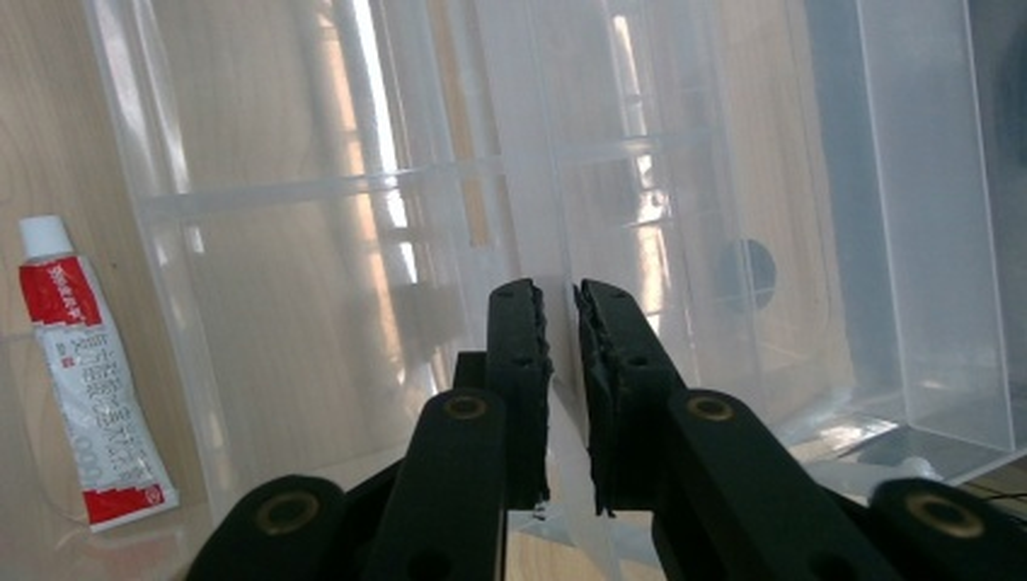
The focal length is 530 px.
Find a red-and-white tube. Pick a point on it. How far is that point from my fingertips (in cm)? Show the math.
Where the fingertips would meet: pixel (554, 320), depth ≈ 11.2 cm
Red-and-white tube: pixel (85, 388), depth ≈ 22.1 cm
Ahead = object depth − fingertip depth = 22.1 − 11.2 = 10.9 cm
Right of the fingertips ≈ -18.9 cm
Down from the fingertips ≈ 3.5 cm
Total distance = √(ahead² + right² + down²) = √(10.9² + (-18.9)² + 3.5²) = 22.1 cm
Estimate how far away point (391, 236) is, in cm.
27.6
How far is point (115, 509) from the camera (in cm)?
23.1
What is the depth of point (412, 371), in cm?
28.0
